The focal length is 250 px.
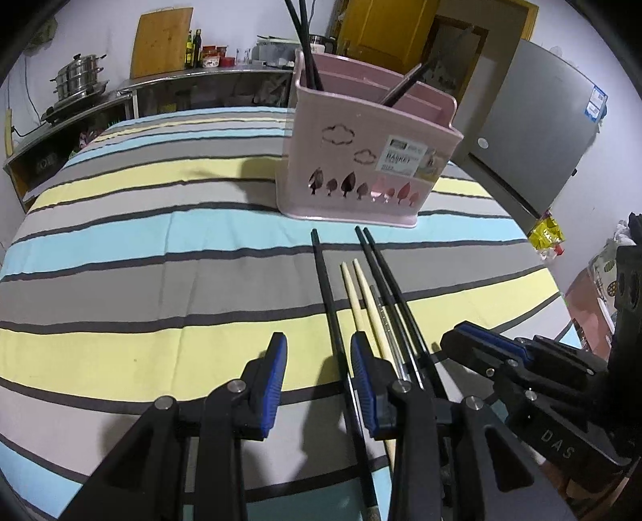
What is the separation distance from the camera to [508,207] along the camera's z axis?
871mm

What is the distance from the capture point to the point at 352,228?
8.44 inches

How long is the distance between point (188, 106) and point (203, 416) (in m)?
1.579

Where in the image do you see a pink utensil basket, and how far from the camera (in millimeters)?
(361, 160), 177 millimeters

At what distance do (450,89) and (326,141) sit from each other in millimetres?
4277

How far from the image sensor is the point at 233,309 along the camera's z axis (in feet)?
0.477

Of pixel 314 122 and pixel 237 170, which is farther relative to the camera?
pixel 237 170

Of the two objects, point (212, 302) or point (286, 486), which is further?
point (212, 302)

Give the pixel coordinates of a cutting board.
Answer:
(163,42)

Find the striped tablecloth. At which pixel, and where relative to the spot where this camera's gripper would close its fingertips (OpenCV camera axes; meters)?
[141,249], offset (-0.134, -0.055, 0.022)

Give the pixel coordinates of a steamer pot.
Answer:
(78, 78)

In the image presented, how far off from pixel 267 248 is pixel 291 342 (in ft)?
0.244

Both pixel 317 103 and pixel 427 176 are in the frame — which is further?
pixel 427 176

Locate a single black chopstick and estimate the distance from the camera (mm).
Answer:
(327, 289), 169 mm

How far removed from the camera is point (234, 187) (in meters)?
0.216

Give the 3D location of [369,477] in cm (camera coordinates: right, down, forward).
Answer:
(2.9, 11.1, 9.9)

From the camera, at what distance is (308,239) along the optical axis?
194 mm

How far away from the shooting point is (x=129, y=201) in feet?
0.587

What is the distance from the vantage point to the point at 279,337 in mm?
113

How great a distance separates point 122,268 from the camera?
0.140 metres

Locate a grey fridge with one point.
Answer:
(538, 120)

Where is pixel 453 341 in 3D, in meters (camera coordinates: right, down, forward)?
(0.082, 0.040, 0.129)

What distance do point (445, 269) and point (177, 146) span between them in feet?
1.131
